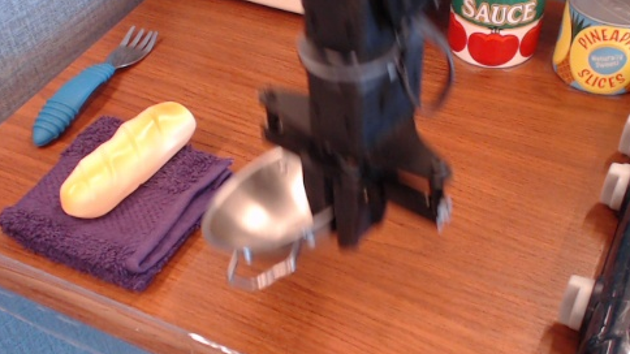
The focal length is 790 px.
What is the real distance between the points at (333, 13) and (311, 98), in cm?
4.7
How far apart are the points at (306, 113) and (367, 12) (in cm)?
7.7
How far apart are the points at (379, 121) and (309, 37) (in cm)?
5.0
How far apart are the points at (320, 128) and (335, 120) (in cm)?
1.1
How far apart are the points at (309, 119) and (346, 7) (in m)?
0.073
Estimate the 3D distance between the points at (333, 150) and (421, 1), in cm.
7.3
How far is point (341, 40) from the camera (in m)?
0.300
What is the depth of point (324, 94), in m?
0.325
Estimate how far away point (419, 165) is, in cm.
32.8
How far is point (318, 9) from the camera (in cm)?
29.7
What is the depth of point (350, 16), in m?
0.290
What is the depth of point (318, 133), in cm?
34.4
